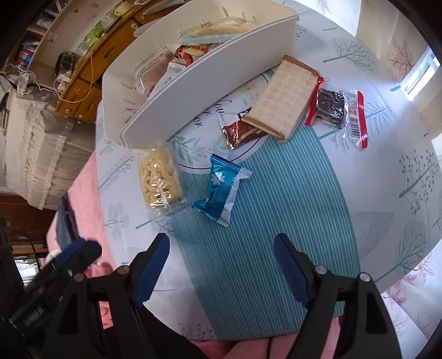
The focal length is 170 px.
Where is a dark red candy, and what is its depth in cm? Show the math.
Location: (240, 134)
Edges: (238, 119), (248, 142)
Span in pixels = √((248 - 238)² + (142 - 119)²) = 25 px
Real span ≈ 3.0 cm
Depth = focal length · real span / span in pixels = 170 · 3.0 / 25 = 20.4 cm
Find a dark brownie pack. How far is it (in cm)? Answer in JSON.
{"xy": [331, 107], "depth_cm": 15.3}
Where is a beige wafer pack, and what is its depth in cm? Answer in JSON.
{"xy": [284, 102], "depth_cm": 17.1}
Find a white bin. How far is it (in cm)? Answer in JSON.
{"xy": [210, 77], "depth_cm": 17.0}
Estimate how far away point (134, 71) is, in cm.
25.2
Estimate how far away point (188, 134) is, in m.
0.240
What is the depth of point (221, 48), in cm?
13.3
